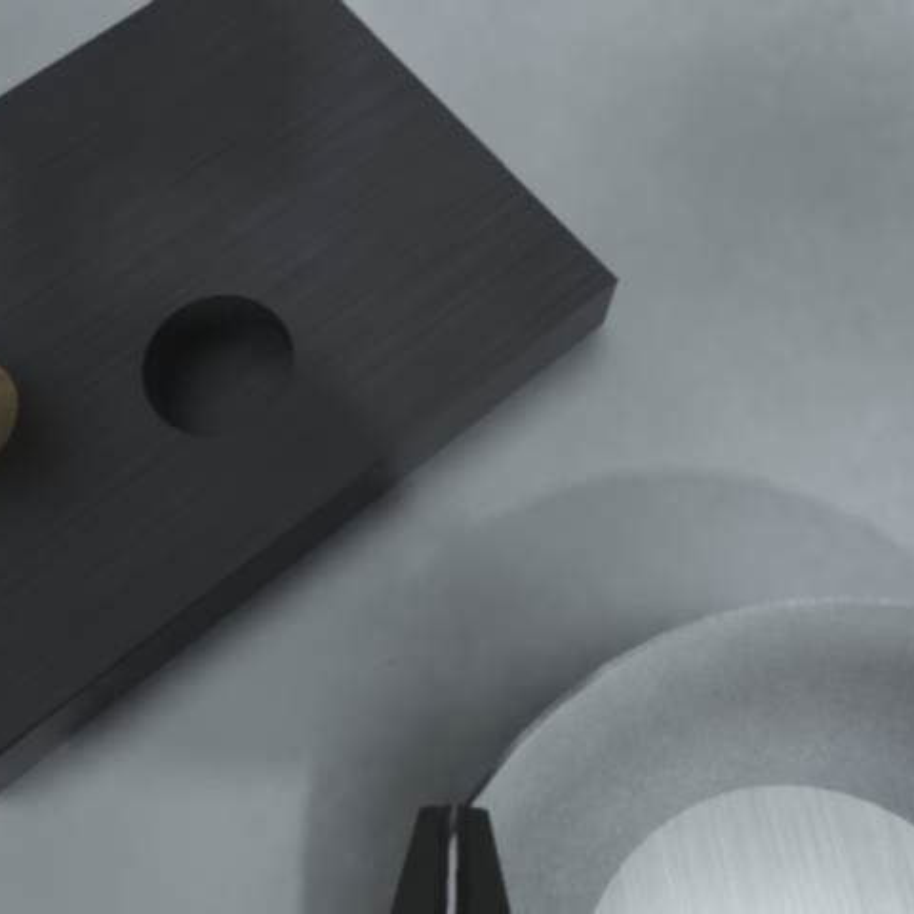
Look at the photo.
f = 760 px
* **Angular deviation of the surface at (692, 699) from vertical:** 47 degrees
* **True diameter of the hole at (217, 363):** 3.4 centimetres
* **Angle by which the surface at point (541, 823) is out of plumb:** 48 degrees
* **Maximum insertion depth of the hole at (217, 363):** 1.4 centimetres
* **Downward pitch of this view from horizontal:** 73 degrees
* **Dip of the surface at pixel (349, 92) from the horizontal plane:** 0 degrees
